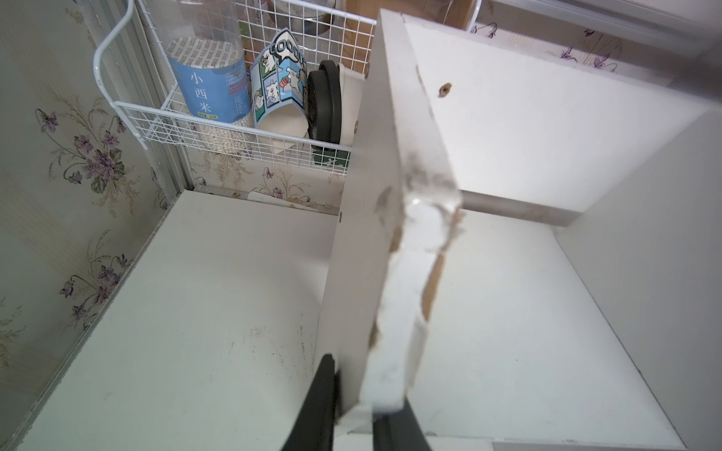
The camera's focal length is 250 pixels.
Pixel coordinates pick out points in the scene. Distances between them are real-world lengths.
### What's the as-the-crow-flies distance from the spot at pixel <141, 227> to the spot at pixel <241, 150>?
31.9 centimeters

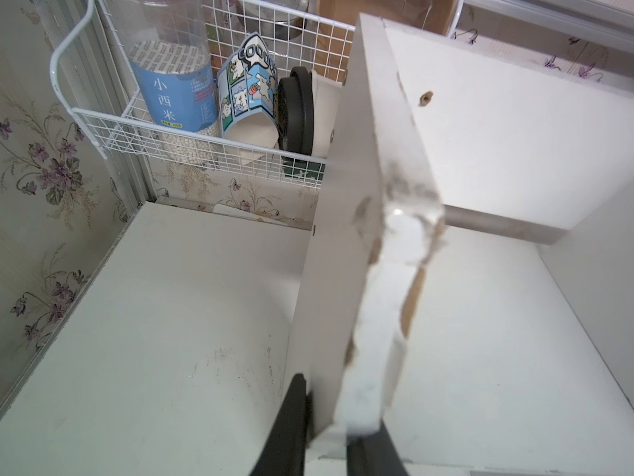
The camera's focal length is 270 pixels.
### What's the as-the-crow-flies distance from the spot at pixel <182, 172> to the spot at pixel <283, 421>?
52.6 centimeters

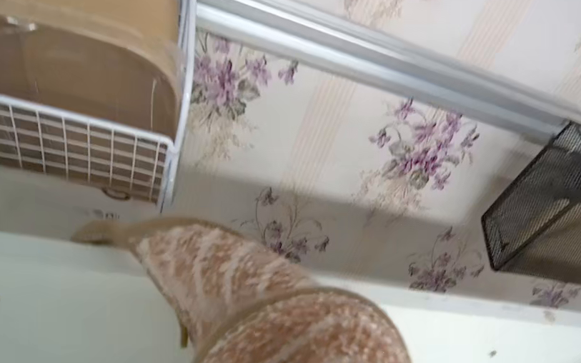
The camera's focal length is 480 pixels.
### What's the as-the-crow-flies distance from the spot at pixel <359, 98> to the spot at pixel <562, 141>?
19.6 centimeters

